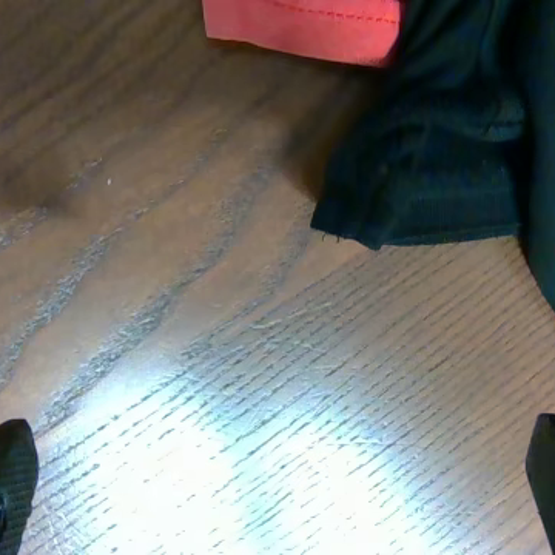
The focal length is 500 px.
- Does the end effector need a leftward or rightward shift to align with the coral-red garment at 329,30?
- Right
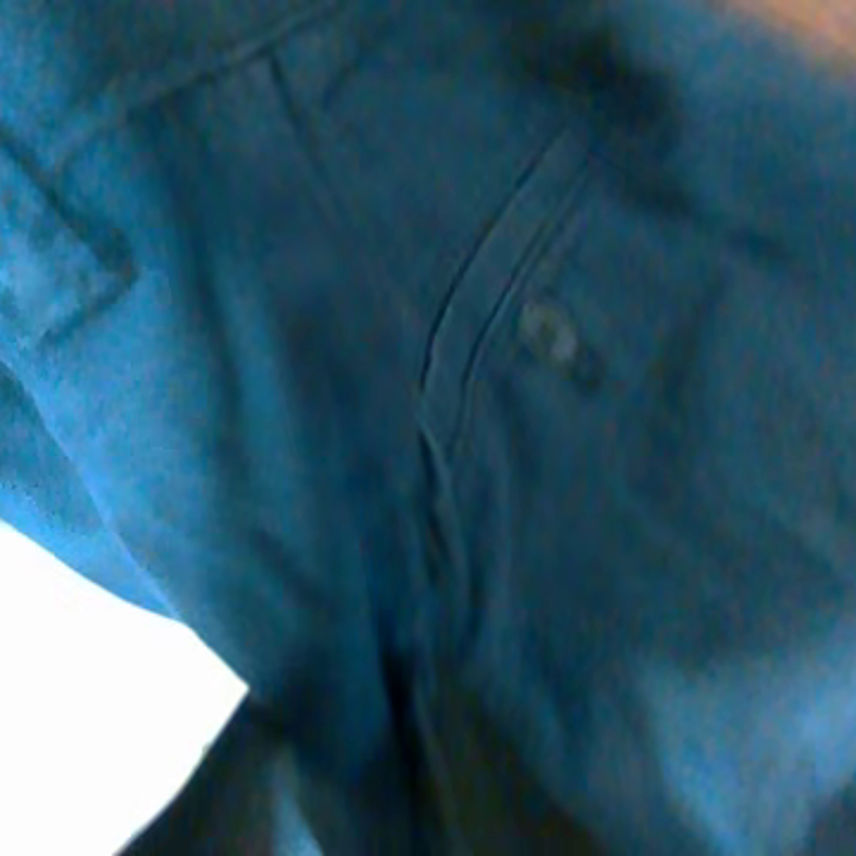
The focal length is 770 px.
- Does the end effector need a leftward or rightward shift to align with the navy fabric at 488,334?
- Right
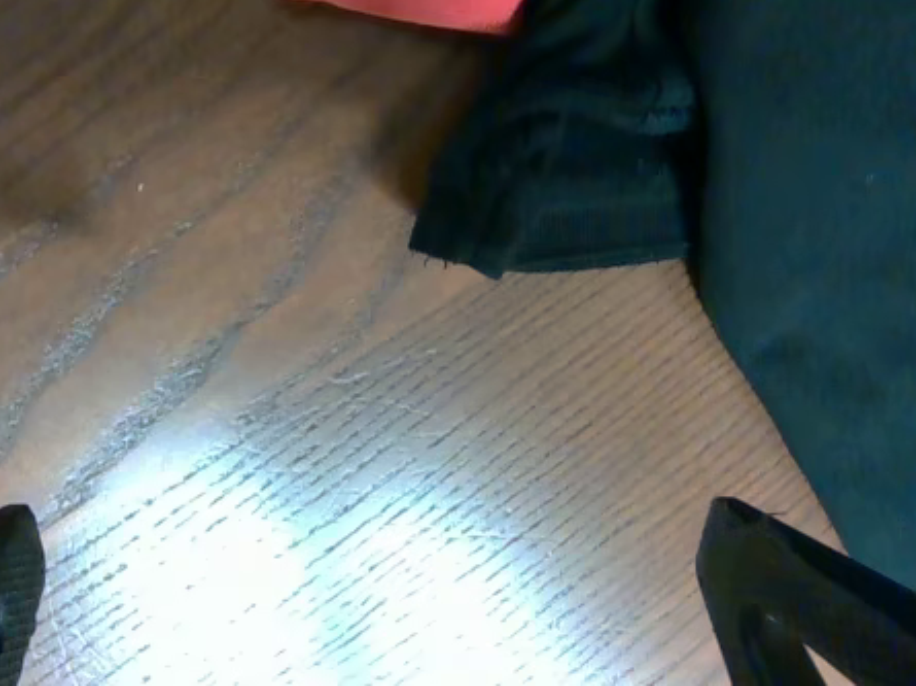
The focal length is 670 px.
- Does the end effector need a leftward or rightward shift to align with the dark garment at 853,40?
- Right
